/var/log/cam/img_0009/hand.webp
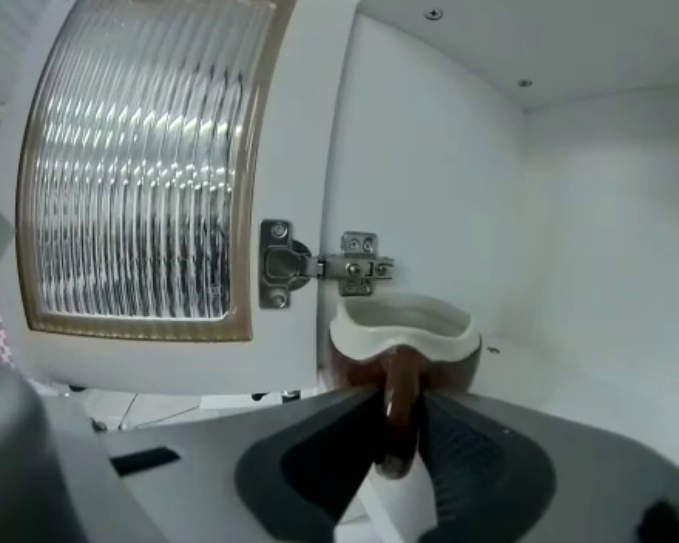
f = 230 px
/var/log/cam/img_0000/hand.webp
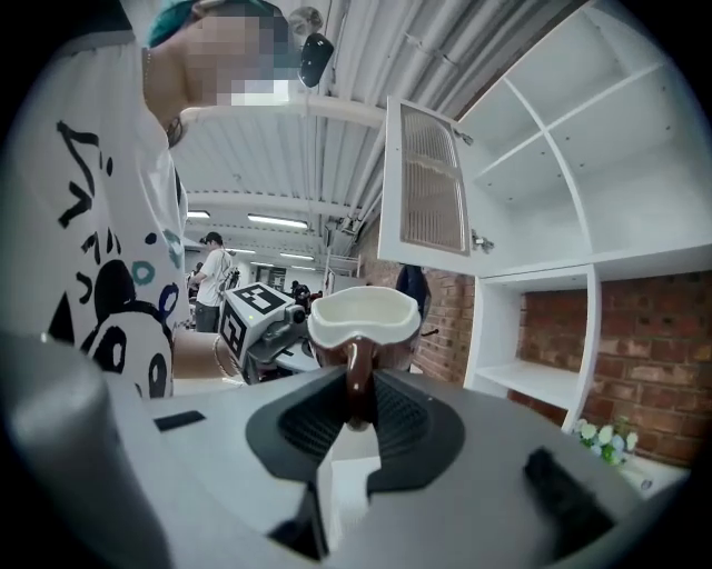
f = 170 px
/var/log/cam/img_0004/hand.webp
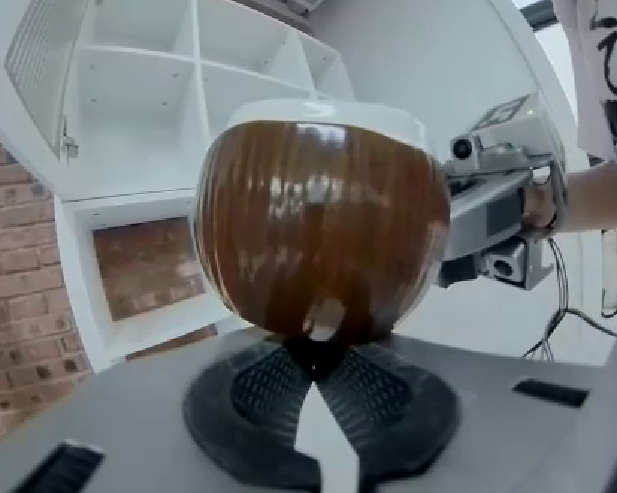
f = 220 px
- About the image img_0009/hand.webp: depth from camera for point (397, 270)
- 18.5 centimetres.
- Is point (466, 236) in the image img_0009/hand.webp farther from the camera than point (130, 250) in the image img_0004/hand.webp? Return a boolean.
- False
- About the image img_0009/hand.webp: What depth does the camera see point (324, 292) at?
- 17.1 centimetres.
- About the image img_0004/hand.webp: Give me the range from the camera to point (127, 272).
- 54.4 centimetres.
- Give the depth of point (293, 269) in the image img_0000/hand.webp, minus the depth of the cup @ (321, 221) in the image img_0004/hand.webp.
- 421.9 centimetres.
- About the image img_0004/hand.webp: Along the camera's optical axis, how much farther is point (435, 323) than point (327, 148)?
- 87.5 centimetres.
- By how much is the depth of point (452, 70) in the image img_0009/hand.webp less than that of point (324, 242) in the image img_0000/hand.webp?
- 400.7 centimetres.
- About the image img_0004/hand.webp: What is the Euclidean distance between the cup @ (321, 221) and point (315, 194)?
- 0.9 centimetres.
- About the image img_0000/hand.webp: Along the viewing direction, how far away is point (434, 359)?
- 96.2 centimetres.
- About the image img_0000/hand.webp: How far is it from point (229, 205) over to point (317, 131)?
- 262.6 centimetres.
